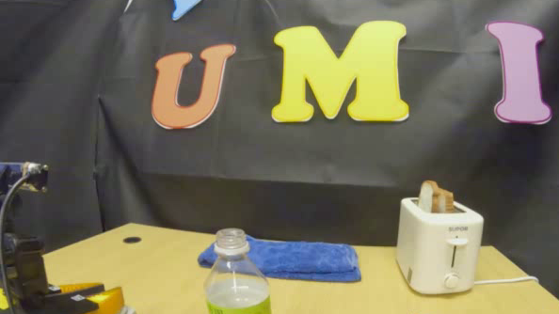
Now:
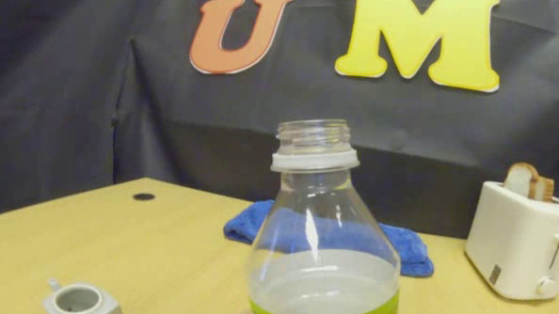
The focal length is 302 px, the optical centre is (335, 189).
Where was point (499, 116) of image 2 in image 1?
[411, 140]
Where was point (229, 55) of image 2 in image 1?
[185, 111]
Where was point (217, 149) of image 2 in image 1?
[187, 193]
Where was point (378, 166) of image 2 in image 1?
[316, 196]
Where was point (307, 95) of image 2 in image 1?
[252, 141]
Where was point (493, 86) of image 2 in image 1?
[403, 115]
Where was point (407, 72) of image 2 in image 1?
[330, 114]
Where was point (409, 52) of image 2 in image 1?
[330, 95]
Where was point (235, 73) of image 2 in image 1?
[192, 128]
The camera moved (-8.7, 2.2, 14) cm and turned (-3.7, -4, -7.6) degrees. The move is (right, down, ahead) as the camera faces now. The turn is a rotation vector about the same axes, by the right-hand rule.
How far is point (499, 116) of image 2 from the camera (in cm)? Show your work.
Same point in image 1: (411, 140)
Lens distortion: too large to triangulate
Depth ≈ 53.4 cm
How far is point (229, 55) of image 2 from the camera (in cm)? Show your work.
Same point in image 1: (185, 111)
Lens distortion: too large to triangulate
Depth ≈ 74.5 cm
